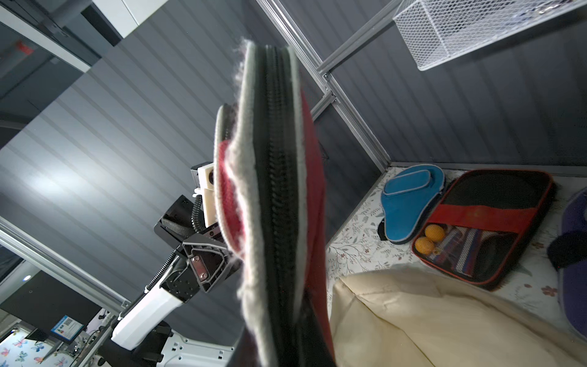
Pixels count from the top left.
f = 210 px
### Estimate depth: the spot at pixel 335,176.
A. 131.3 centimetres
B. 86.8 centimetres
B.

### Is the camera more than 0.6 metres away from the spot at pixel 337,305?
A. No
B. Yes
A.

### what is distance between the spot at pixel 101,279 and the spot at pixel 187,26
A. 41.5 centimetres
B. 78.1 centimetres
B.

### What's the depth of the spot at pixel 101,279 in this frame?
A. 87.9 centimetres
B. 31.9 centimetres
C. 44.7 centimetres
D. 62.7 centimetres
D.

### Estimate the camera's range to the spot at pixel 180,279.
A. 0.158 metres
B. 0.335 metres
B.

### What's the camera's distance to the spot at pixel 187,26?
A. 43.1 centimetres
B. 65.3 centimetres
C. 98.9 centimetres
B.

